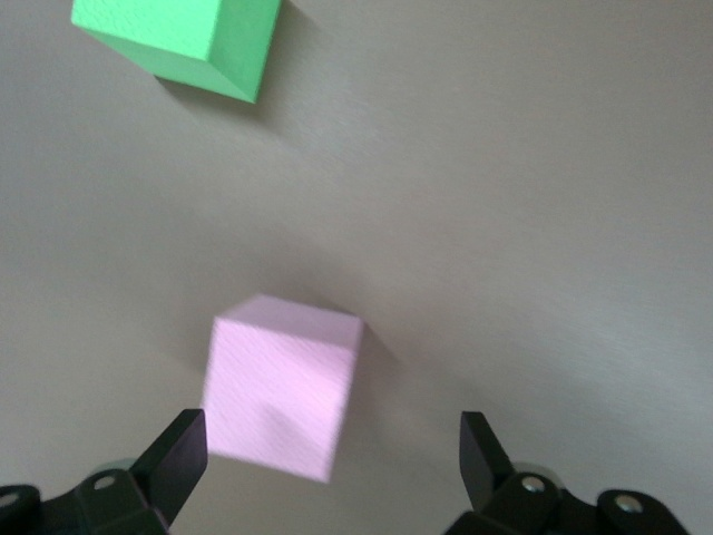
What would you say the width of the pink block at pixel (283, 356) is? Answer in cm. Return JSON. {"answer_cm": 6.2}
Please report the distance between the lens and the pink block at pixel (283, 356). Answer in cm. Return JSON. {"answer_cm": 18.4}
